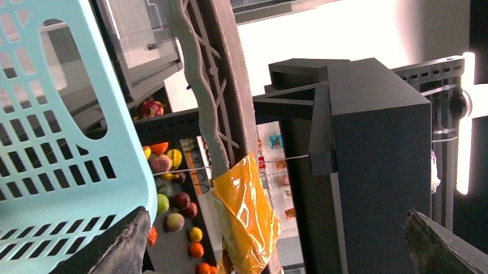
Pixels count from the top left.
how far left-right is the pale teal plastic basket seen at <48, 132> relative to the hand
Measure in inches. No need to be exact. left: 7
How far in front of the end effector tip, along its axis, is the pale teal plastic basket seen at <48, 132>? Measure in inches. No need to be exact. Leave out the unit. 7
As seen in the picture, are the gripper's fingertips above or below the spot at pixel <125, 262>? above
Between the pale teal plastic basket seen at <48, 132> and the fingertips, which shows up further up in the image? the pale teal plastic basket seen at <48, 132>
